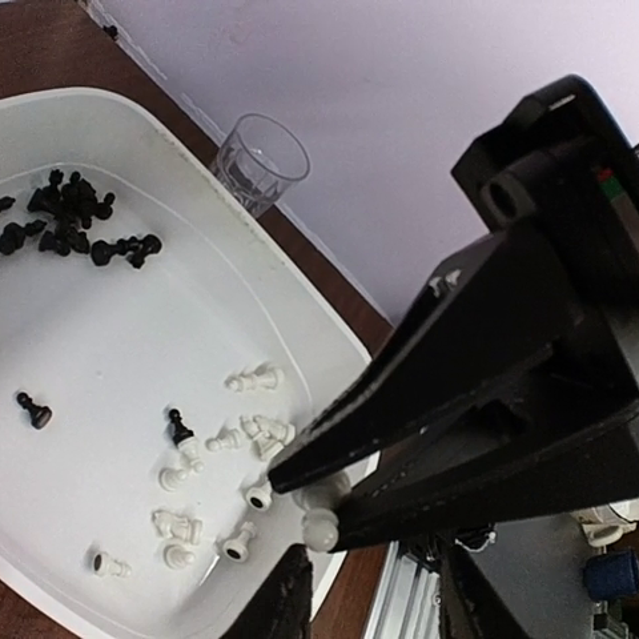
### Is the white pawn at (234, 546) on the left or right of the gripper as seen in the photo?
left

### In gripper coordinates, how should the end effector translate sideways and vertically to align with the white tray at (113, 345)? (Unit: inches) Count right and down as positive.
(-7.2, 1.4)

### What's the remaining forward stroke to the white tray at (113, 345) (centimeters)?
18.4

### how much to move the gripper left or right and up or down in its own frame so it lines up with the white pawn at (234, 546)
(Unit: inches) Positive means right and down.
(-3.7, 5.9)

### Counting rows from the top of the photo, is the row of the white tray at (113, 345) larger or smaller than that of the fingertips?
smaller

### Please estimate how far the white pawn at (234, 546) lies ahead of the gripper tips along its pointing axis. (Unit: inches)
4.7

